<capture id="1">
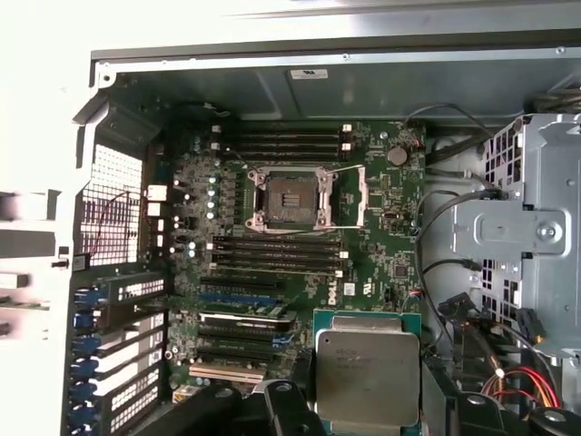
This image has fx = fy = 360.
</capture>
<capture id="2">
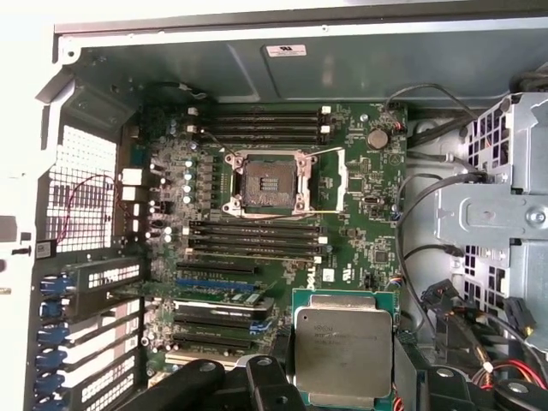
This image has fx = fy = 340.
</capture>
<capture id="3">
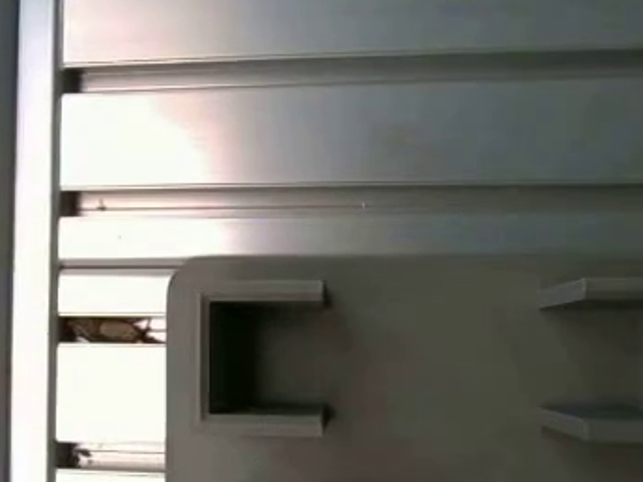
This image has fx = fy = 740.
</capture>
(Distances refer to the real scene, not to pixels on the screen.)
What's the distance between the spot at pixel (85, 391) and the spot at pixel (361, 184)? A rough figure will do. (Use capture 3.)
11 cm
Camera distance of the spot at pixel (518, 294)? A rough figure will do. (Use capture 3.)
22 cm
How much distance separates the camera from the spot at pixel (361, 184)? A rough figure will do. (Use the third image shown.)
23 cm
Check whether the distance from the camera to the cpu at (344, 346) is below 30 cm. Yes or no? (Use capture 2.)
Yes
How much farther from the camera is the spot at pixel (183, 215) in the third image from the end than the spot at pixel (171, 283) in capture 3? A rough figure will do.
20 cm
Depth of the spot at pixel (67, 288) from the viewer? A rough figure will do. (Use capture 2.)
29 cm
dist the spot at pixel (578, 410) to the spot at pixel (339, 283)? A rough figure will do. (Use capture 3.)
7 cm
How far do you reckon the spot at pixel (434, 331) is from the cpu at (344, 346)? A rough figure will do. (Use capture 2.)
21 cm
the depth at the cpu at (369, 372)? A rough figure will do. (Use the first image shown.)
15 cm
